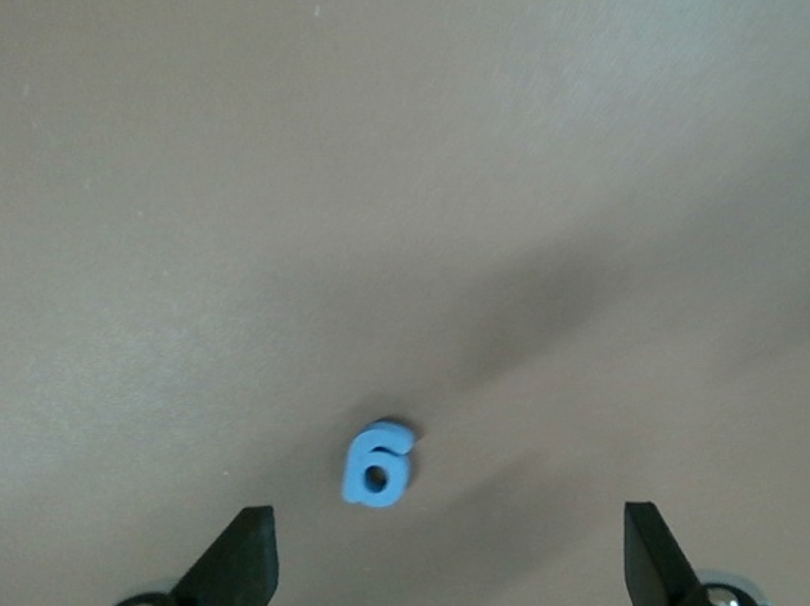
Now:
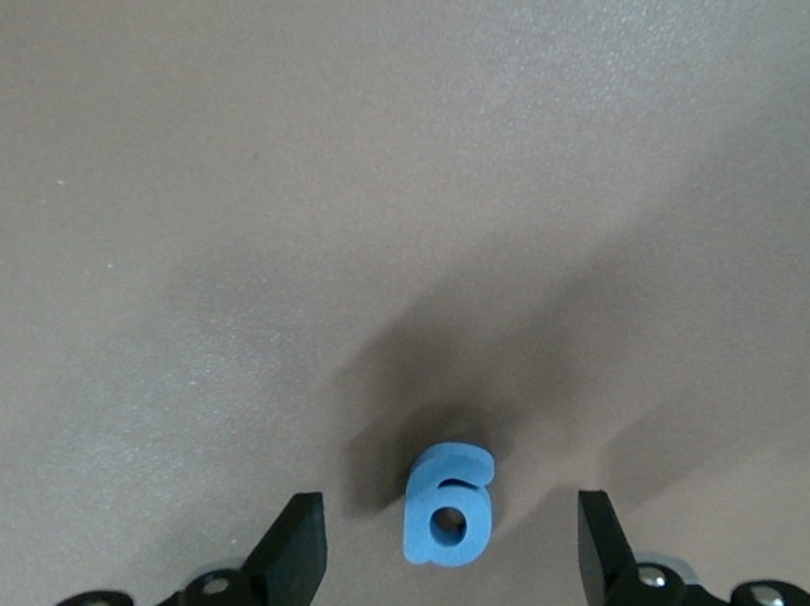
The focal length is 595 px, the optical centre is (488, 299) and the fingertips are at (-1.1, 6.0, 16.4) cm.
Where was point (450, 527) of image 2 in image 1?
[377, 479]
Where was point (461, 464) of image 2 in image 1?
[389, 437]
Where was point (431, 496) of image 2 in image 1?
[364, 457]
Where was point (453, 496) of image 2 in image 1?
[381, 459]
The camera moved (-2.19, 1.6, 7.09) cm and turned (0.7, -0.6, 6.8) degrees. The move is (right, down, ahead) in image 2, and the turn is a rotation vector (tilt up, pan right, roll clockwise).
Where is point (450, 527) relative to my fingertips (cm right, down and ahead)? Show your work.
In image 1: (377, 479)
Lens distortion: small
With the camera's turn undone = (377, 479) rotated by (-0.7, 0.6, -6.8) degrees = (406, 498)
Shift in x = 406 - 450 = -44 px
Pixels from centre = 406 - 488 = -82 px
Depth = (focal length * move right - pixels from centre * move ahead) / shift = (595 * (-2.19) - (-82) * 7.09) / (-44) = (-1303.05 - (-581.38)) / (-44) = -721.67 / (-44) = 16.4 cm
Right of the camera = (x - centre x) * depth / focal length = (450 - 488) * 16.4 / 595 = -1.0 cm
Down from the camera = (y - centre y) * depth / focal length = (527 - 299) * 16.4 / 595 = 6.3 cm
Offset = (right, down, depth) - fingertips = (-1.0, 6.3, 16.4) - (-1.1, 6.0, 16.4) = (0.1, 0.3, 0.0) cm
If I closed now, would that point be between the fingertips? yes
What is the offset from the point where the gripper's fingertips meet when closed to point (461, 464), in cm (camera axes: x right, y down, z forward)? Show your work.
In image 1: (389, 437)
Lens distortion: small
With the camera's turn undone = (389, 437) rotated by (-0.7, 0.6, -6.8) degrees = (413, 455)
Shift in x = 413 - 461 = -48 px
Pixels from centre = 413 - 488 = -75 px
Depth = (focal length * move right - pixels from centre * move ahead) / shift = (595 * (-2.19) - (-75) * 7.09) / (-48) = (-1303.05 - (-531.75)) / (-48) = -771.3 / (-48) = 16.1 cm
Right of the camera = (x - centre x) * depth / focal length = (461 - 488) * 16.1 / 595 = -0.7 cm
Down from the camera = (y - centre y) * depth / focal length = (464 - 299) * 16.1 / 595 = 4.5 cm
Offset = (right, down, depth) - fingertips = (-0.7, 4.5, 16.1) - (-1.1, 6.0, 16.4) = (0.4, -1.5, -0.3) cm
If I closed now, would that point be between the fingertips? maybe
